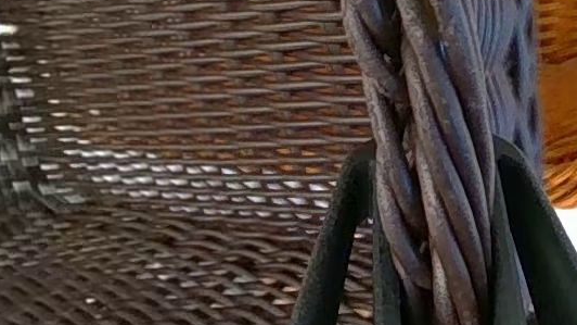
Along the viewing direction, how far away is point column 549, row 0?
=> 11.0 inches or so.
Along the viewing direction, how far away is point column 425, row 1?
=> 4.0 inches or so.
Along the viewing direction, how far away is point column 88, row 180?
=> 13.6 inches or so.
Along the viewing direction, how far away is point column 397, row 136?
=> 4.3 inches or so.
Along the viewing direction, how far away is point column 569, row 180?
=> 8.5 inches or so.
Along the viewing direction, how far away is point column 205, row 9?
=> 11.3 inches or so.
